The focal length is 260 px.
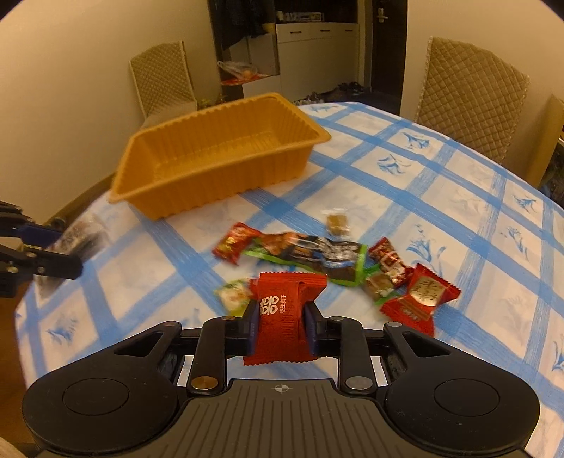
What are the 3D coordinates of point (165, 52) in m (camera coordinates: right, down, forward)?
(-0.817, -1.349, 1.361)

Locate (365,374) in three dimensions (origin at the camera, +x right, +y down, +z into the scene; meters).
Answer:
(0.022, 0.034, 0.061)

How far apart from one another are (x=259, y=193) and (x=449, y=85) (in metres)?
0.95

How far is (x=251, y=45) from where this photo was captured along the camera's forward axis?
5.984 ft

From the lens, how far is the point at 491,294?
0.20m

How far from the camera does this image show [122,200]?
0.24m

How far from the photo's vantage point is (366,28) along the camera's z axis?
2.04 m

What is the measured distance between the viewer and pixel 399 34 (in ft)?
6.31

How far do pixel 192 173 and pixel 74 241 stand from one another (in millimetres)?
139

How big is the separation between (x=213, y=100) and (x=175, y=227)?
2.17 m

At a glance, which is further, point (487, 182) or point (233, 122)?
point (233, 122)

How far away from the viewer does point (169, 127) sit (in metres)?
0.38

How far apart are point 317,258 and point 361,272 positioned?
0.134 ft

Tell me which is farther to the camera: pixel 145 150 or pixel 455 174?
pixel 145 150

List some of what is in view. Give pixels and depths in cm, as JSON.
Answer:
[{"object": "red foil-wrapped candy", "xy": [285, 317], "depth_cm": 12.9}]

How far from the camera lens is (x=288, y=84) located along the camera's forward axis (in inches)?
80.86

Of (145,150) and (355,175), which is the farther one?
(145,150)

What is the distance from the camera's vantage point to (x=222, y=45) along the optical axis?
1667mm
